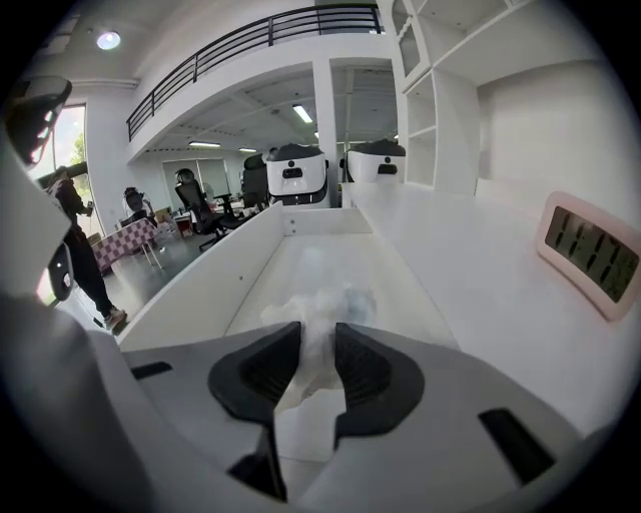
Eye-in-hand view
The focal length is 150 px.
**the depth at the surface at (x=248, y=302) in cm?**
24.6 cm.

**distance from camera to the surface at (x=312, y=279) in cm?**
29.1 cm.

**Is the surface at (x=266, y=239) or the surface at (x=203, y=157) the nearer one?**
The surface at (x=266, y=239).

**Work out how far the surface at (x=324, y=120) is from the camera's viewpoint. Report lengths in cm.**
147.0 cm.

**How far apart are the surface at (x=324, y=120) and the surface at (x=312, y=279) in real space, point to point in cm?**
201.1 cm.

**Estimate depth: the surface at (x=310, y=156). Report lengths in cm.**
111.0 cm.

